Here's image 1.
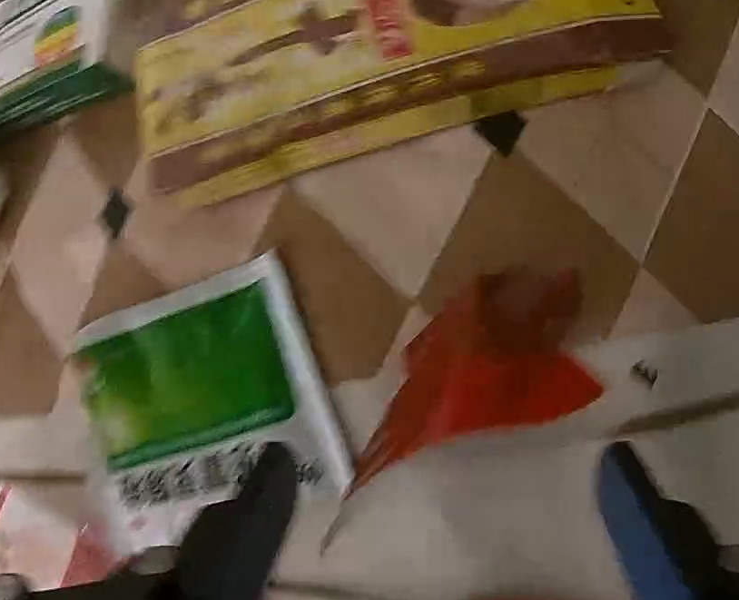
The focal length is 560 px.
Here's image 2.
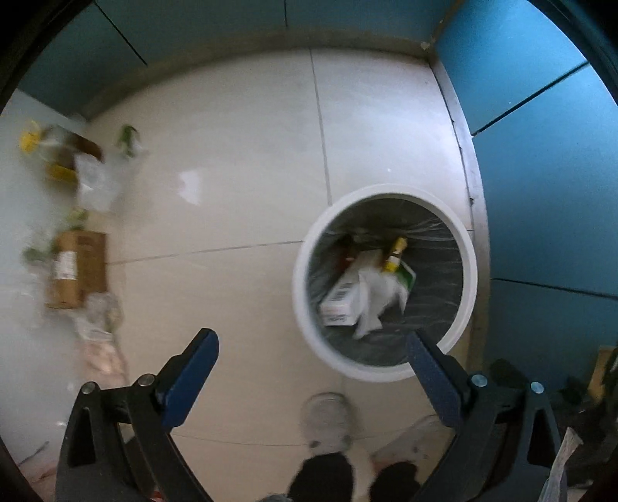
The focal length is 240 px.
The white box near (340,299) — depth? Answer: 31.2cm
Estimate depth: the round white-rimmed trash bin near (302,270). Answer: 26.2cm
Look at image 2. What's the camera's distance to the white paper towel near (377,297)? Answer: 35.6cm
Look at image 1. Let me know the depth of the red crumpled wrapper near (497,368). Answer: 13.3cm
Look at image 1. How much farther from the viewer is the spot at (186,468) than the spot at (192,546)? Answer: 7.6cm
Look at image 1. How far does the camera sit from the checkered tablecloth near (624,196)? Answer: 13.0cm
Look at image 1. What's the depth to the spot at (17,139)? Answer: 18.1cm
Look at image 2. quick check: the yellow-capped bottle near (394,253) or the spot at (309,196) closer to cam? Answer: the yellow-capped bottle near (394,253)
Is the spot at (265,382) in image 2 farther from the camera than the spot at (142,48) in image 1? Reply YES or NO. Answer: YES
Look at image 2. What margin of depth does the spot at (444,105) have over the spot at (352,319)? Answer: 20.0cm
